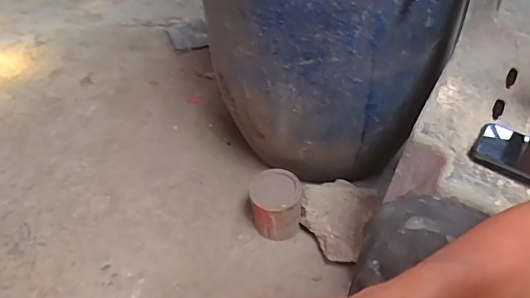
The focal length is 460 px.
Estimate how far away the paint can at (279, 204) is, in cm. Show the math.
Edge pixels: (276, 168), (276, 240)
Real span ≈ 15.0 cm
Apparent span = 240 - 168 = 72 px
Distance = focal length * real span / apparent span = 460 * 15.0 / 72 = 95.8 cm
